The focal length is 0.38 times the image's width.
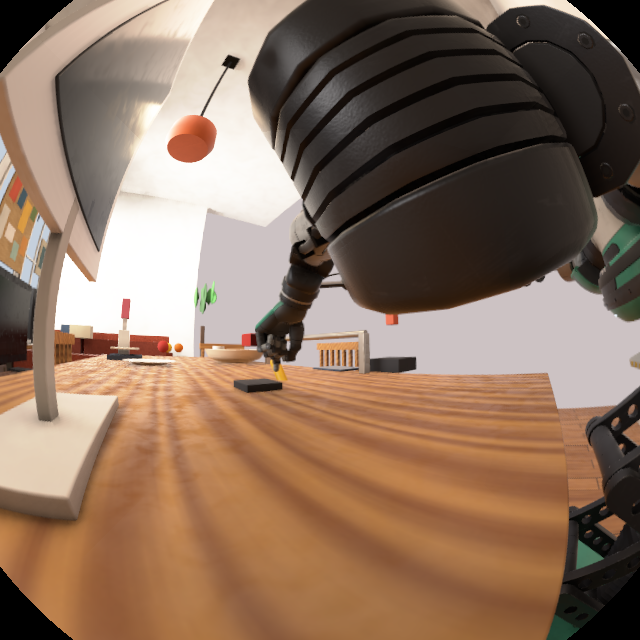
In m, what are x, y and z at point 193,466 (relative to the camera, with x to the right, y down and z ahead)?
(-0.090, 0.104, 0.134)

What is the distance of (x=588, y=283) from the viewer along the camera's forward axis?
279 mm

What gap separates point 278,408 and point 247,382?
16.7cm

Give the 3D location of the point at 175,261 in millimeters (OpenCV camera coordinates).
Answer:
(-3173, -1284, 4595)

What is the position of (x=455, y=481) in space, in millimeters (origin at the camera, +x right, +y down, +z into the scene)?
(83, 98, 109)

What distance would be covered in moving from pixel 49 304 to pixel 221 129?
4318 mm

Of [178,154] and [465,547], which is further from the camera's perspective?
[178,154]

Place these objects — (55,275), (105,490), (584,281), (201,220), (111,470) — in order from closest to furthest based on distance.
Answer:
(105,490), (111,470), (55,275), (584,281), (201,220)

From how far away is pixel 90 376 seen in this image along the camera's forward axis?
15.98 inches

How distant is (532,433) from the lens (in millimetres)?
140

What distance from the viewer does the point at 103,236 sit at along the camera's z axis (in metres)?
0.259

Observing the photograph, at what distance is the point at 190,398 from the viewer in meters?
0.351

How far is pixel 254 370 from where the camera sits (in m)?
0.896

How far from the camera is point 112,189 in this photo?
0.754 ft

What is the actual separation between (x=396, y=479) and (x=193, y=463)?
141 millimetres

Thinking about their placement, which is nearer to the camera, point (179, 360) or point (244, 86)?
point (179, 360)

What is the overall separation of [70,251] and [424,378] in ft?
2.319

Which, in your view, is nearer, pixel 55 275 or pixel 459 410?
pixel 55 275

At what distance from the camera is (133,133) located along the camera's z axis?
0.217 metres

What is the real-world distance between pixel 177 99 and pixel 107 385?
402.2cm

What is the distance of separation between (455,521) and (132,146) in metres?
0.562

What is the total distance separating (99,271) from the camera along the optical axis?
345.5 centimetres

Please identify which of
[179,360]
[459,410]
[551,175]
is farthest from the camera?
[179,360]
